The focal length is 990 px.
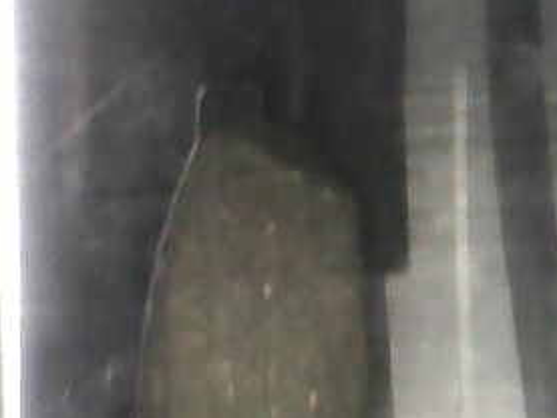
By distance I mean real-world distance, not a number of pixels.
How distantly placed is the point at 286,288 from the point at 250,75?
3.4cm

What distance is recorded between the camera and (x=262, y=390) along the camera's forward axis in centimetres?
15.0

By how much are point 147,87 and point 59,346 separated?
0.044 meters

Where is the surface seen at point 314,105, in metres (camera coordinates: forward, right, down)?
(0.157, 0.006, -0.016)

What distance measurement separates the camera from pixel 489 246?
16.2 cm

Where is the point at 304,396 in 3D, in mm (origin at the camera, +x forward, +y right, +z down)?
(152, 4, 29)

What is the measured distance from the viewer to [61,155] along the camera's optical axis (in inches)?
6.13

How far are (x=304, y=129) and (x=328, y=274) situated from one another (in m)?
0.023

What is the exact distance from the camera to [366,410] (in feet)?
0.514

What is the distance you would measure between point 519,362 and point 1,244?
0.086 metres

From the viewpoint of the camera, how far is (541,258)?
161 mm

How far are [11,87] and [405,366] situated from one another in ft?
0.254

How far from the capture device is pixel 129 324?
0.514 ft

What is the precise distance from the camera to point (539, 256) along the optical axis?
16.1 centimetres

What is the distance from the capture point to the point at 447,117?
0.522 ft

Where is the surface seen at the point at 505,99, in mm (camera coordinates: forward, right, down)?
(159, 36, -17)

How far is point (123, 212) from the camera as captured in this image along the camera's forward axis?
0.157 meters

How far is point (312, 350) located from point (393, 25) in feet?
0.171
